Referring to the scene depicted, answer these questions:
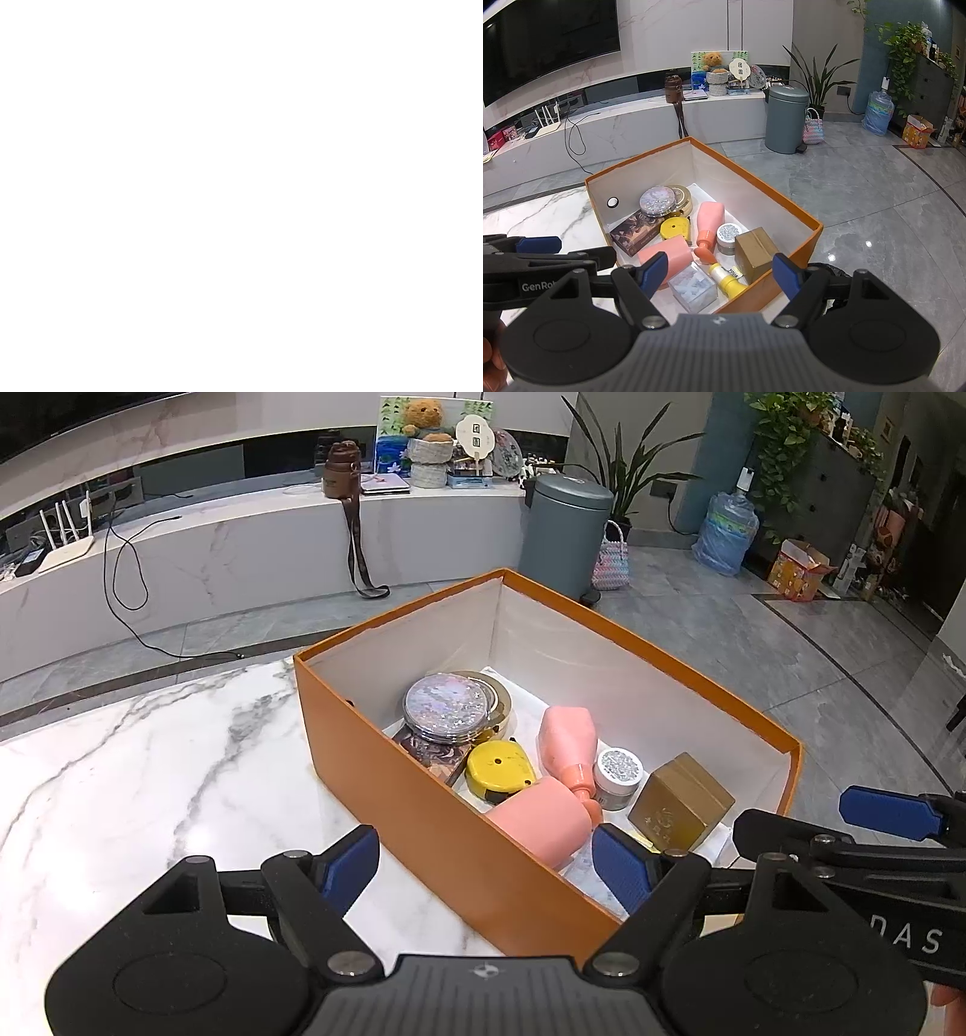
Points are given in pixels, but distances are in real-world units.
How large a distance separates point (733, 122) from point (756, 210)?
1183mm

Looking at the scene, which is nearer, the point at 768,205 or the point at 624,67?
the point at 768,205

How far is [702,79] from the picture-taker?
1.395 meters

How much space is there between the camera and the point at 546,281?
0.088 metres

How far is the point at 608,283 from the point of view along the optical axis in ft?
0.269

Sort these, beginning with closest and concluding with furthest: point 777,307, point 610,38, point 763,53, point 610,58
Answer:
point 777,307
point 610,38
point 610,58
point 763,53

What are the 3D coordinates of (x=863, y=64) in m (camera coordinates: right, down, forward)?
(1.293, -1.247, 1.486)

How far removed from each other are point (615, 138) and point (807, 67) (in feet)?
4.838

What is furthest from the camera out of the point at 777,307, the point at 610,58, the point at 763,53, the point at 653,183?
the point at 763,53

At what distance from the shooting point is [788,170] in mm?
1259

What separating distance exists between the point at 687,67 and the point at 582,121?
2.581 ft

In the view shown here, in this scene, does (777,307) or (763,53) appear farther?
(763,53)

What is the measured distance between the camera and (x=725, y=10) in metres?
1.101

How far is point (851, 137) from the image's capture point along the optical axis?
163.4 centimetres

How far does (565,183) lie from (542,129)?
1.597ft

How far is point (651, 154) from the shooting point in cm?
38.5

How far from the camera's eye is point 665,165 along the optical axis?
1.377ft

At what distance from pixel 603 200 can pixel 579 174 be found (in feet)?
3.900

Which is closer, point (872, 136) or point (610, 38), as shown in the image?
point (610, 38)

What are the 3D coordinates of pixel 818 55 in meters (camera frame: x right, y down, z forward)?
(0.772, -1.164, 1.409)

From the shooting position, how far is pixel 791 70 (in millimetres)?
1477

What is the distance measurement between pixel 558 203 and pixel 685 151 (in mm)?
351

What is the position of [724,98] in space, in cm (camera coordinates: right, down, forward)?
(1.8, -64.7, 132.0)
